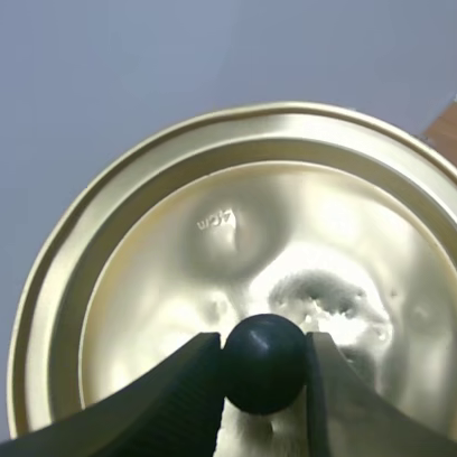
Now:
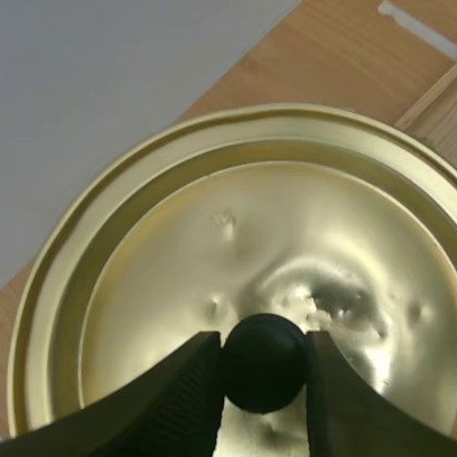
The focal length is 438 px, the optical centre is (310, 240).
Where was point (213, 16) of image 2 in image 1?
hidden
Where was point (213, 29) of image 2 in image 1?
hidden
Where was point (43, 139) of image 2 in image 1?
hidden
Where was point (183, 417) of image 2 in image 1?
on the gripper
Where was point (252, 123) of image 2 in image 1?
moved
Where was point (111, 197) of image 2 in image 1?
moved
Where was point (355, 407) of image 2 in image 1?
on the gripper
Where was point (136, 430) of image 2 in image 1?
on the gripper
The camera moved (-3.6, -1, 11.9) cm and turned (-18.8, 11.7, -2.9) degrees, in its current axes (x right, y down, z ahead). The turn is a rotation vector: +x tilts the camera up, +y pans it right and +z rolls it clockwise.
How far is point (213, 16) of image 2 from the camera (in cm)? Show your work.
In image 1: hidden, so can't triangulate
Depth by eye ≈ 37.4 cm
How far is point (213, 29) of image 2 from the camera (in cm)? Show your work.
In image 1: hidden, so can't triangulate
Depth by eye ≈ 36.9 cm
